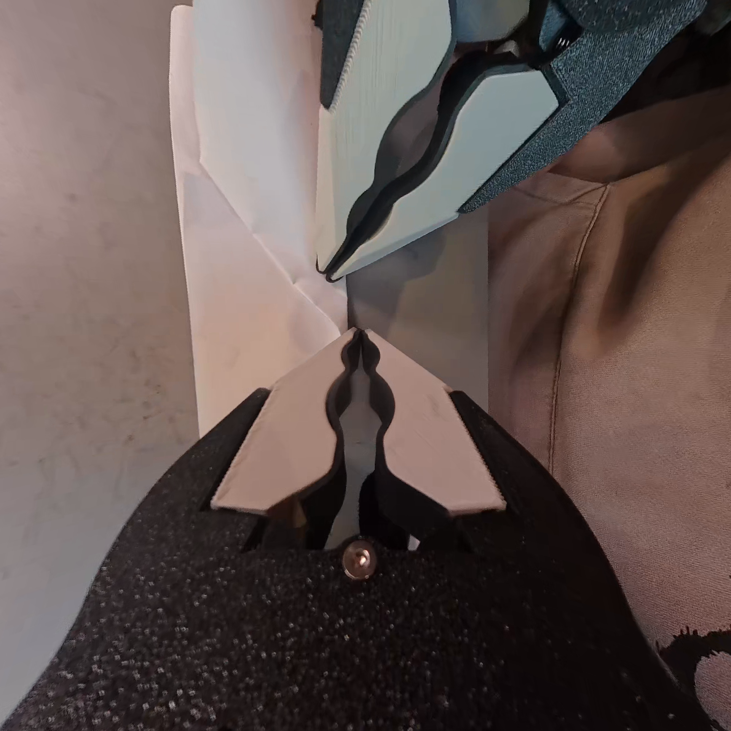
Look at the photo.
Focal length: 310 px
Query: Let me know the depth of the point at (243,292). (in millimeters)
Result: 143
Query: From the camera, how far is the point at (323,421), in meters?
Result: 0.086
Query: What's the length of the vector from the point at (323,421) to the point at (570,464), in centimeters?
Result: 17.1
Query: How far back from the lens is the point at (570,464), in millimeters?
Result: 183
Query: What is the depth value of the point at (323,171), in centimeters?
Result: 11.2
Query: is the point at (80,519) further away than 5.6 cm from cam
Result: Yep.
